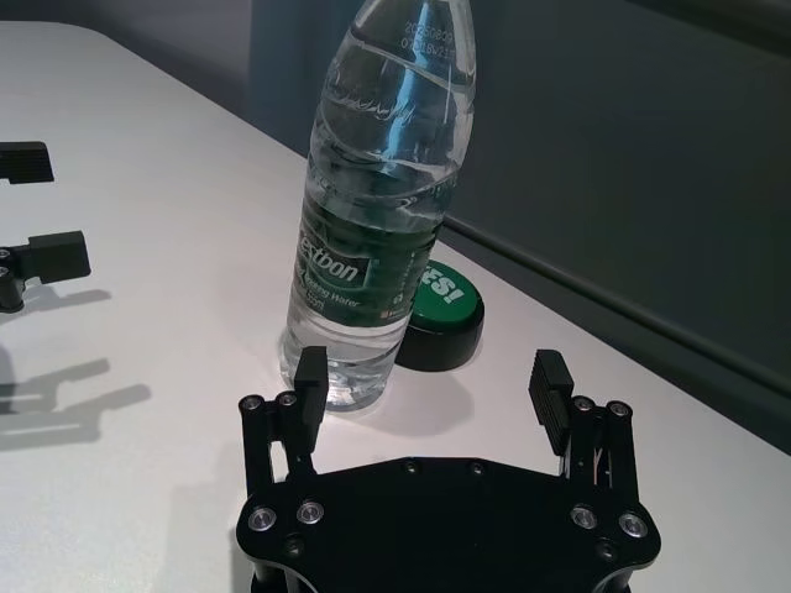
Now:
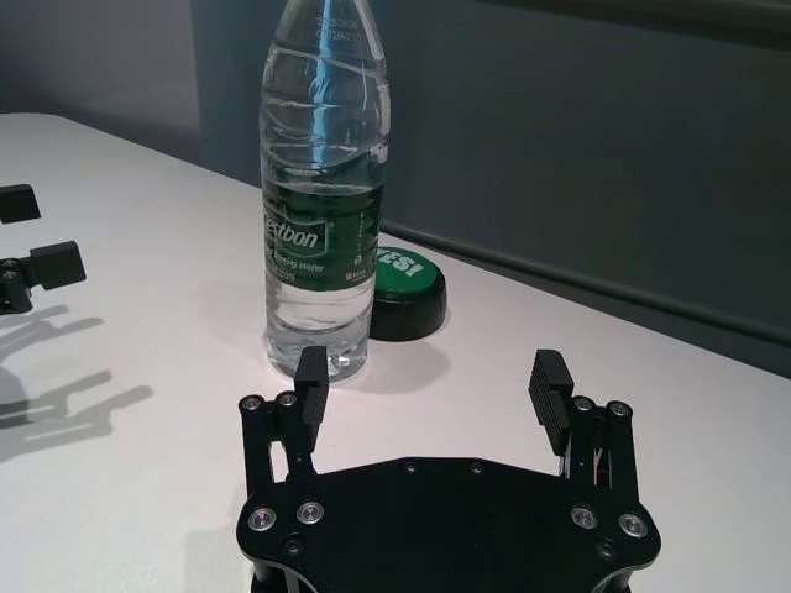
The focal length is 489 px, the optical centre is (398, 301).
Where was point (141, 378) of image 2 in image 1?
[139, 375]
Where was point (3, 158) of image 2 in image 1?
[34, 77]
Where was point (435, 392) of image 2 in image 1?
[454, 440]
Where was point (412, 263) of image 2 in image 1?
[452, 287]
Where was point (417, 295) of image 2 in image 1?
[452, 327]
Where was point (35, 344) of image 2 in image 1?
[33, 313]
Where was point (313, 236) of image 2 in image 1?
[353, 269]
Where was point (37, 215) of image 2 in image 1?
[50, 178]
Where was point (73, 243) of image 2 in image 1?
[79, 234]
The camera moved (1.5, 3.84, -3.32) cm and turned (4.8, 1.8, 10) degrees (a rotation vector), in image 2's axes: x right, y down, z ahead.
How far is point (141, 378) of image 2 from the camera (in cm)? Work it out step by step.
Match in image 1: (139, 375)
Lens distortion: small
Corrected for the turn = (139, 375) rotated by (-4.8, -1.8, -10) degrees = (135, 466)
Parallax in y = 466 − 378 = 88 px
Pixels from centre = 466 − 301 = 165 px
Depth = (focal length × move down − pixels from centre × move ahead) / parallax = (489 × 3.84 − 165 × (-3.32)) / 88 = (1877.76 − (-547.8)) / 88 = 2425.56 / 88 = 27.6 cm
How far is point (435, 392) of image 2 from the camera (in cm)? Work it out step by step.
Match in image 1: (454, 440)
Lens distortion: small
Corrected for the turn = (454, 440) rotated by (-4.8, -1.8, -10) degrees = (467, 474)
Parallax in y = 474 − 392 = 82 px
Pixels from centre = 474 − 301 = 173 px
Depth = (focal length × move down − pixels from centre × move ahead) / parallax = (489 × 3.84 − 173 × (-3.32)) / 82 = (1877.76 − (-574.36)) / 82 = 2452.12 / 82 = 29.9 cm
